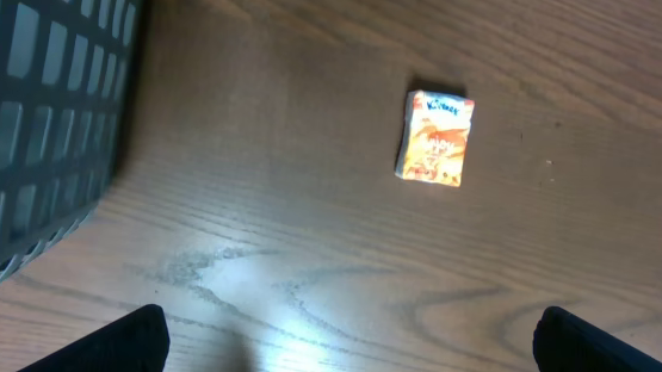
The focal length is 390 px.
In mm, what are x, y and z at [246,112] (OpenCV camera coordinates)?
(-68, -60, 320)

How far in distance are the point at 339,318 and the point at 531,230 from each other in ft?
0.657

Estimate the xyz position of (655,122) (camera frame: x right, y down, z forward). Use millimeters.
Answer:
(320, -63, 364)

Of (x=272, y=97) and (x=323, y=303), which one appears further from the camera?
(x=323, y=303)

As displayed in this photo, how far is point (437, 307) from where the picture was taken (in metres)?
0.358

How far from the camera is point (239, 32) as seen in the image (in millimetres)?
312

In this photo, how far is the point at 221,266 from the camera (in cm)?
33.0

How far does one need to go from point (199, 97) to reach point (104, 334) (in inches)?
10.35

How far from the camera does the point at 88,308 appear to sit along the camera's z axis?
32.2cm

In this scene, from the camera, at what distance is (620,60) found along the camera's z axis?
0.353 m

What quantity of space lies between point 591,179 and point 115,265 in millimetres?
436

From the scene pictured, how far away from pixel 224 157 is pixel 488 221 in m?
0.243

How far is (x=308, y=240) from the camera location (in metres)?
0.337

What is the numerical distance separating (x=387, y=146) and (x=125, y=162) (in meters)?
0.213

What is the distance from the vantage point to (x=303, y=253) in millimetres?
338

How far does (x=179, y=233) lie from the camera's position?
0.324 meters

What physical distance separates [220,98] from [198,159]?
0.171 feet

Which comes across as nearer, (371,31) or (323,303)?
(371,31)

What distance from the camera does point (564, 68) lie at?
1.140ft

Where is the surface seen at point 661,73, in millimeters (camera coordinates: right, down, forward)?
(321, -110, 359)

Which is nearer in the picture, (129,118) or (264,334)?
(129,118)
